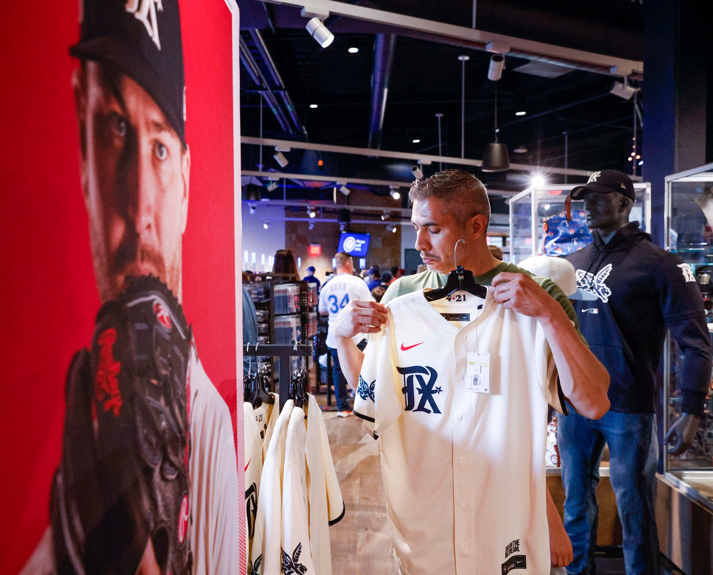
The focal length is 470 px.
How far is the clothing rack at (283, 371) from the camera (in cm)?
195.6
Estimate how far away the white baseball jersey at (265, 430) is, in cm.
180.2
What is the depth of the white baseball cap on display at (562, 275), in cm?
223.0
